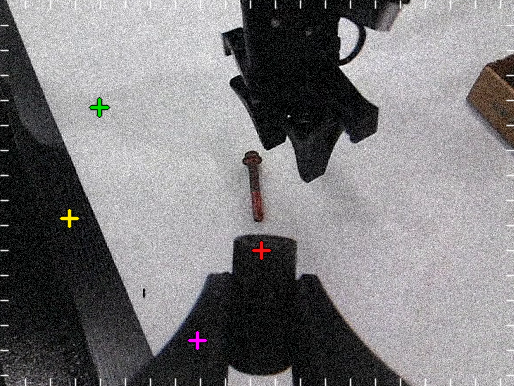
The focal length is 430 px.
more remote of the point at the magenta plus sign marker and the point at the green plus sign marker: point at the green plus sign marker
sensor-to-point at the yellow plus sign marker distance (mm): 429
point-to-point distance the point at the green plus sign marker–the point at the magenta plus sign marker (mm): 464
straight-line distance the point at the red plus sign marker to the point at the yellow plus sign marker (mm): 372
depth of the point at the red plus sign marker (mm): 107
